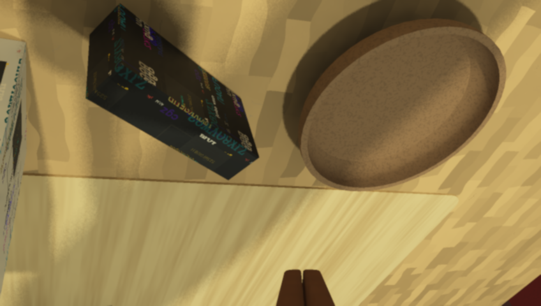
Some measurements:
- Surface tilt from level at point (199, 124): 1 deg
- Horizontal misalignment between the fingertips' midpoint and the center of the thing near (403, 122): 9 cm
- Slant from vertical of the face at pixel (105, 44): 0 deg
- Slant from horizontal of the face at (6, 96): 90 deg
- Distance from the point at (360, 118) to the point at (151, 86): 13 cm
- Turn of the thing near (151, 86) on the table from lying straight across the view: 52 deg
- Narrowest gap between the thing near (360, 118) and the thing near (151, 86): 3 cm
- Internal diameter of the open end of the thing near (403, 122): 11 cm
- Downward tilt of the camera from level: 41 deg
